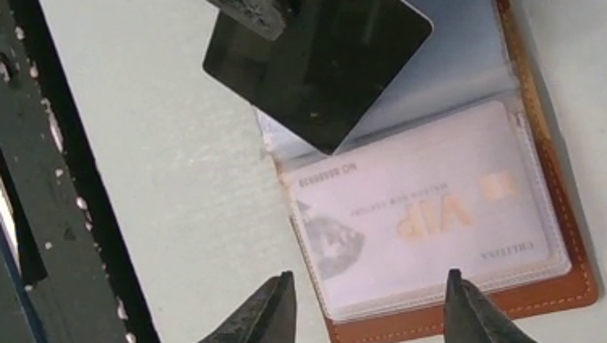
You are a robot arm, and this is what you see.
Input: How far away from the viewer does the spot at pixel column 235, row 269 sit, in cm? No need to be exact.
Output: ~30 cm
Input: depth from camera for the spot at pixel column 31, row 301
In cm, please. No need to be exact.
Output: ~36 cm
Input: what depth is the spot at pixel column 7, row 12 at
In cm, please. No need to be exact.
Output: ~33 cm
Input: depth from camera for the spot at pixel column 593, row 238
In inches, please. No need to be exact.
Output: ~9 in
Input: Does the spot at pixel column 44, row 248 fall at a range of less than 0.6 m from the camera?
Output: yes
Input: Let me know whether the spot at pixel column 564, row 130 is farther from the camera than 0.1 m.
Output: yes
